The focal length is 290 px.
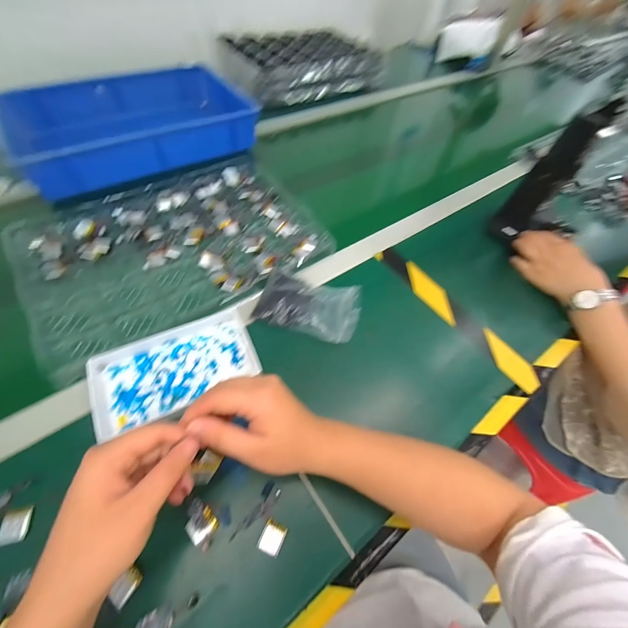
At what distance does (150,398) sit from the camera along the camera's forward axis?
0.344 metres

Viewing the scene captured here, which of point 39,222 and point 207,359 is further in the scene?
point 39,222

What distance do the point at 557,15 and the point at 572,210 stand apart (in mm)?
1879

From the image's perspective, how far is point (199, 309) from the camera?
41.6 centimetres

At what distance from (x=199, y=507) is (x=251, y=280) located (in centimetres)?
29.1

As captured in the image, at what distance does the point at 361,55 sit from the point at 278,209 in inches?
24.79

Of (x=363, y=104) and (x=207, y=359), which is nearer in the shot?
(x=207, y=359)

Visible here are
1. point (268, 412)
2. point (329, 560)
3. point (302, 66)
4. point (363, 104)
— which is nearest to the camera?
point (268, 412)

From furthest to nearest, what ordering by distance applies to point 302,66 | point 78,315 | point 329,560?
point 302,66, point 78,315, point 329,560

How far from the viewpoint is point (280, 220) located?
53.4cm

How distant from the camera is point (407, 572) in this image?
398mm

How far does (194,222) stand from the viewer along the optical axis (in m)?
0.513

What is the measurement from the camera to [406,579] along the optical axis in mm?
385

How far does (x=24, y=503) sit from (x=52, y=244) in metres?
0.356

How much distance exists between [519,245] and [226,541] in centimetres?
58.9

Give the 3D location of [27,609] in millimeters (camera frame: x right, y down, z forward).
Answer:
(-163, 168, 166)

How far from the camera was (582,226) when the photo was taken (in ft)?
2.168

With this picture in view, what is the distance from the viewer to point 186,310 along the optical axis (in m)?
0.416

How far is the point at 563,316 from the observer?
462 millimetres

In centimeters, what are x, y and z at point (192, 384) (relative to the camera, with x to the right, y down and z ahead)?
(-14.9, 8.7, 35.7)

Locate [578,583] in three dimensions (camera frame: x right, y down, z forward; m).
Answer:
(0.181, 0.185, 0.199)

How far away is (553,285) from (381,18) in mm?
2370

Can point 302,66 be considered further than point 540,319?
Yes
